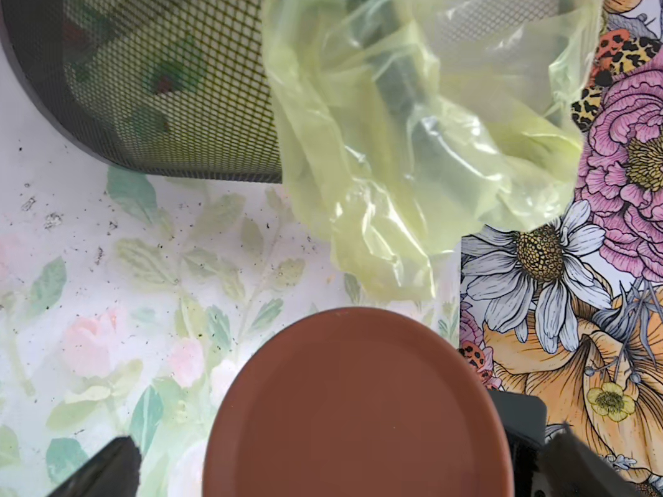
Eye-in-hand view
What forward distance along the approach axis separates the fingertips from the yellow-green bag at pixel (374, 137)? Tell me briefly.
Answer: Around 4.4 cm to go.
How far is the yellow-green bag at pixel (374, 137) laterally from where the fingertips are? Tell me briefly.
Answer: 0.7 cm to the right or so.
